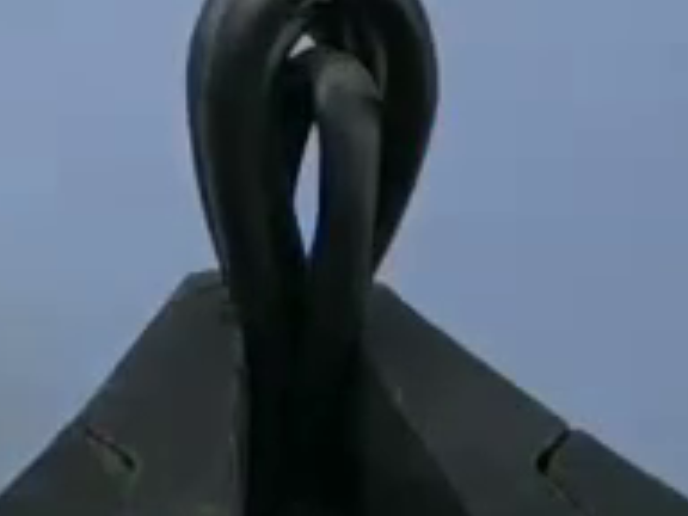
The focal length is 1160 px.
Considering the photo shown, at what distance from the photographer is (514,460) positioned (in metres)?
0.07

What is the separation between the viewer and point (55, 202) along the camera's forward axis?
32.4cm

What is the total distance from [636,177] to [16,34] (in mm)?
188

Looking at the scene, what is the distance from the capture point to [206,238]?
1.072 feet

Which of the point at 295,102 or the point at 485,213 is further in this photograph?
the point at 485,213

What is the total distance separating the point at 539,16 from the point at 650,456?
0.13 m

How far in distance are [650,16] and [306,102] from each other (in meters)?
0.29

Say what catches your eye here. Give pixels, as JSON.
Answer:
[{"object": "black cable", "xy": [313, 116]}]

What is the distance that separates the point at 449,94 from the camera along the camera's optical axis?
1.151 feet

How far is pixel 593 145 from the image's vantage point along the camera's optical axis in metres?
0.35

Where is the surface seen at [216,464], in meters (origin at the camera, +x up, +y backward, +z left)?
(-0.012, -0.070, 0.008)

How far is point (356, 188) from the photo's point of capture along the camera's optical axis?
9.4 cm

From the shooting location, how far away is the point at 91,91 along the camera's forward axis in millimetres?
337

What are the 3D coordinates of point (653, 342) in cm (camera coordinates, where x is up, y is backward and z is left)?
(-2.1, -33.2, -8.2)

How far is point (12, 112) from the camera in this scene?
13.04 inches

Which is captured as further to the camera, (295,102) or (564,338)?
(564,338)

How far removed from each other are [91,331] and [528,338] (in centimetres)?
11.8
